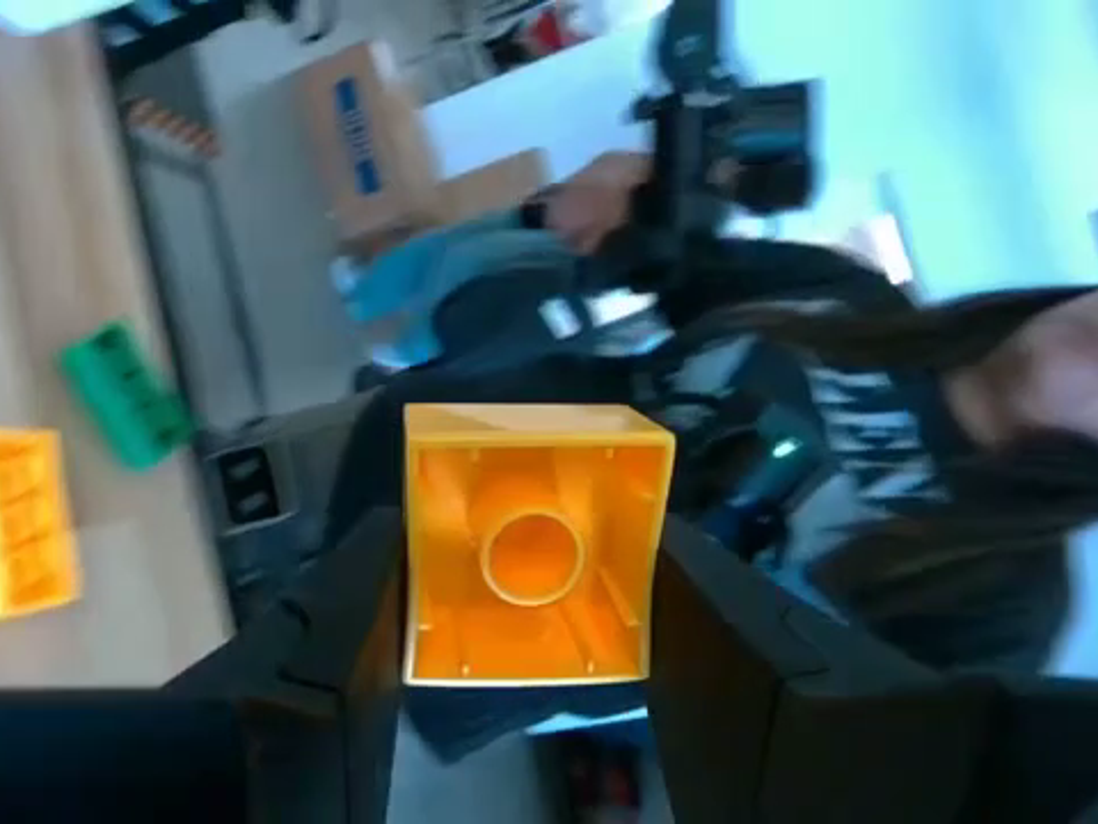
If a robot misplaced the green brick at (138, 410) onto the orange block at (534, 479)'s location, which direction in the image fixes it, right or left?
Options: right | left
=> left
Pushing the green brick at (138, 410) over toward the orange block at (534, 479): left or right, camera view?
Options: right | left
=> right
